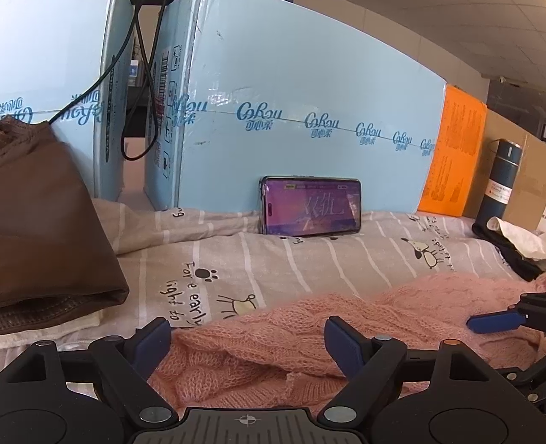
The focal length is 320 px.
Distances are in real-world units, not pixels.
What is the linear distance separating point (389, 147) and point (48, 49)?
463 millimetres

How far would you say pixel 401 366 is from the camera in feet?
0.264

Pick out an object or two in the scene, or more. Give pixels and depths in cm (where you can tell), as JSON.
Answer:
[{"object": "lit phone", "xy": [310, 207], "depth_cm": 38.9}, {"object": "dark bottle", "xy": [501, 183], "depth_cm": 59.2}, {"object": "pink cable-knit sweater", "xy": [396, 306]}, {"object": "orange box", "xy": [455, 153], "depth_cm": 61.1}]

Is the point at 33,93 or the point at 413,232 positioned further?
the point at 413,232

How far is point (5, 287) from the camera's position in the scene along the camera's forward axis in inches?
4.36

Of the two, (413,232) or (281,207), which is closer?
(281,207)

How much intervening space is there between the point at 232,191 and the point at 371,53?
266 mm

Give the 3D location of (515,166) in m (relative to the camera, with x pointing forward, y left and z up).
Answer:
(0.569, -0.569, 0.141)

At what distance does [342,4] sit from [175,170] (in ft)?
15.344

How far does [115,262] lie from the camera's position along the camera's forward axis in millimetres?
177

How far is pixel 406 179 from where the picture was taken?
1.683 feet

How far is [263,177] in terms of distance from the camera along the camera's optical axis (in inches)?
14.09

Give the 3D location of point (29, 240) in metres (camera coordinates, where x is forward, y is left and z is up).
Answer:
(0.138, 0.135, -0.008)

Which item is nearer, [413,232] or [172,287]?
[172,287]

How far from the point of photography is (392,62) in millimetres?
394

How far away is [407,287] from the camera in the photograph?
0.269 metres

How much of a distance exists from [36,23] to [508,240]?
77.0 centimetres

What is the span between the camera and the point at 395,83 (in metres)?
0.412
